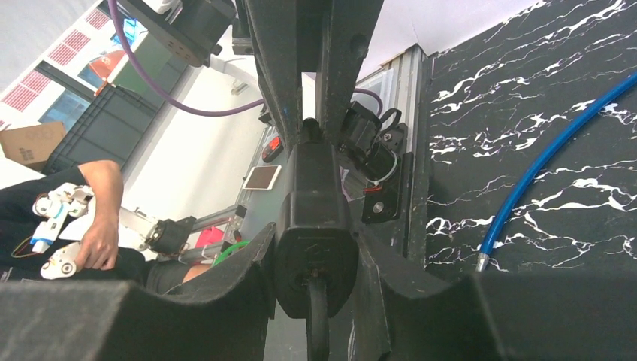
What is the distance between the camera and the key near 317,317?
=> 9.7 centimeters
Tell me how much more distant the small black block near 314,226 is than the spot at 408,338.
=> 4.7 centimeters
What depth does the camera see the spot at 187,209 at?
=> 230.2 centimeters
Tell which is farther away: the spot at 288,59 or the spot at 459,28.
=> the spot at 459,28
